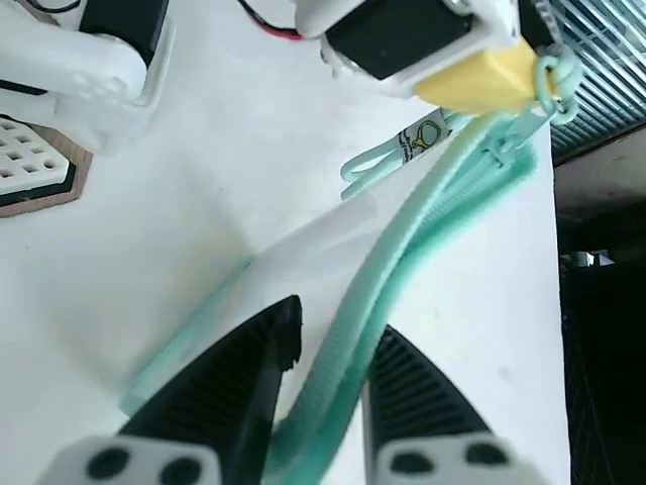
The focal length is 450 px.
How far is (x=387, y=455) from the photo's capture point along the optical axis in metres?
0.08

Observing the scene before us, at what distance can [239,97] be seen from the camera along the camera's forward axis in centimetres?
30.5

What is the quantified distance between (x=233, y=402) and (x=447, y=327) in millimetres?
329

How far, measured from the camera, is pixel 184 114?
0.930 ft

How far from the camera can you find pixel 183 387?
0.312 ft

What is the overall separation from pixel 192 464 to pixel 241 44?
29.2 cm

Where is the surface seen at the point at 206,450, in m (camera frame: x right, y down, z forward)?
(-0.021, 0.035, 0.077)

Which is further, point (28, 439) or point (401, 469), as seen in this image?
point (28, 439)

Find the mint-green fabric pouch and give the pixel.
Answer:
(424, 223)

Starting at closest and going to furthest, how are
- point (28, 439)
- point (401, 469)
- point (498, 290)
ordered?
1. point (401, 469)
2. point (28, 439)
3. point (498, 290)

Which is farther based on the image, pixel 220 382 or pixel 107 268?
pixel 107 268

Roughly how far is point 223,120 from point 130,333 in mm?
143

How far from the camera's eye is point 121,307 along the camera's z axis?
252 mm

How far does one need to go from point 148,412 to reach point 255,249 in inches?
8.43

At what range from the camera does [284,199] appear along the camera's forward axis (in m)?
0.32

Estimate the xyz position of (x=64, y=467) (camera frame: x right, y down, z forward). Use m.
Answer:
(-0.042, 0.036, 0.072)

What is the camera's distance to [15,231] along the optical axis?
22.8cm

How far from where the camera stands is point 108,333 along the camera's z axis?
24.9 cm
